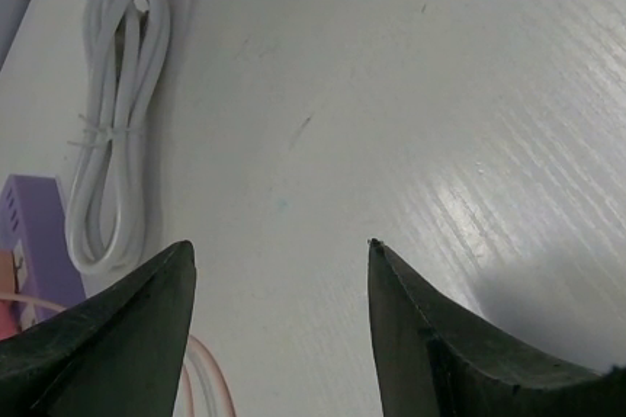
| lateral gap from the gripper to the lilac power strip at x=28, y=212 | 18.6 cm to the left. |
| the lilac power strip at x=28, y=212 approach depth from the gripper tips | 15.7 cm. |
